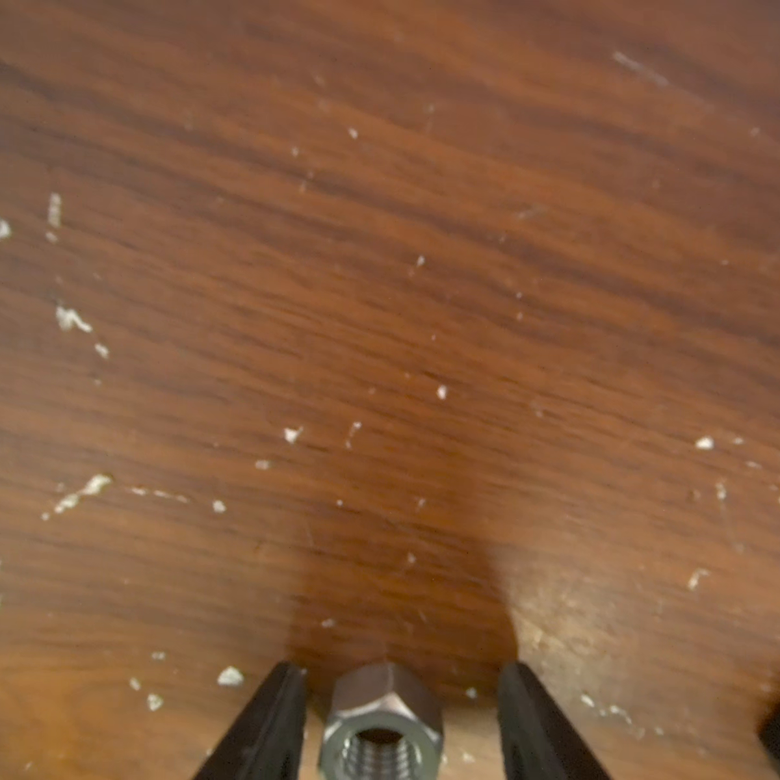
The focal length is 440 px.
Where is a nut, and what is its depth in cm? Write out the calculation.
Pixel: (383, 740)
Endpoints: (326, 721), (441, 721)
Span in pixels = 441 − 326 = 115 px
Real span ≈ 2.3 cm
Distance from the camera = focal length × real span ÷ span in pixels = 440 × 2.3 ÷ 115 = 8.8 cm
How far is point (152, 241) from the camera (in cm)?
7.8
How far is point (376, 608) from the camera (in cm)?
9.0
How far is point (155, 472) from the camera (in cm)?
8.5
